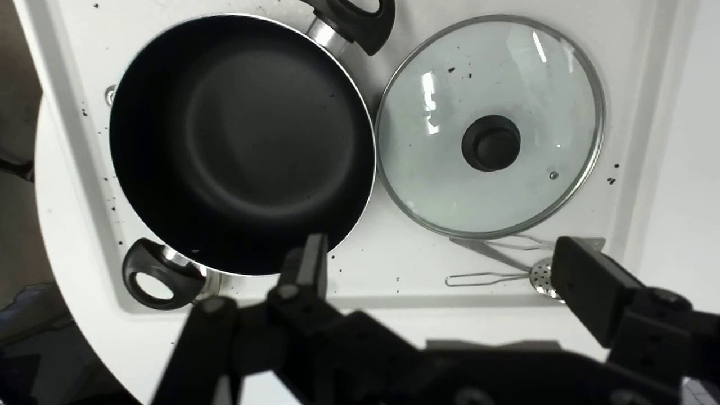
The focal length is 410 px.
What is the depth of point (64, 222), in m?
0.529
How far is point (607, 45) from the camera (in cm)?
42.5
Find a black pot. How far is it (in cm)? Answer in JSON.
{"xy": [243, 135], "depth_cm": 47.9}
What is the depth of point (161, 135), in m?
0.451
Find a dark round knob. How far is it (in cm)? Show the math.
Position in the image: (491, 139)
Endpoints: (462, 143), (520, 143)
Size in the image = 520 − 462 = 58 px
Actual size ≈ 5.9 cm
Distance = focal length × actual size ÷ size in the image = 410 × 5.9 ÷ 58 = 41.7 cm
